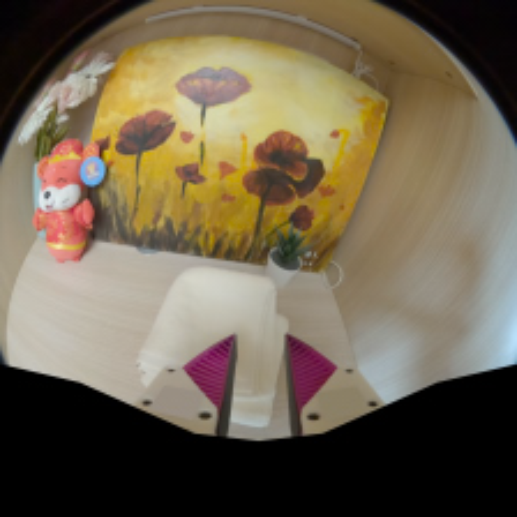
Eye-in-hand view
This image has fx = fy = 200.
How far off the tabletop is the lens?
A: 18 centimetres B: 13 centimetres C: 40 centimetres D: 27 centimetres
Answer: D: 27 centimetres
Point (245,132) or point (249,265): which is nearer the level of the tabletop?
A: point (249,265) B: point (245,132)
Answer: A: point (249,265)
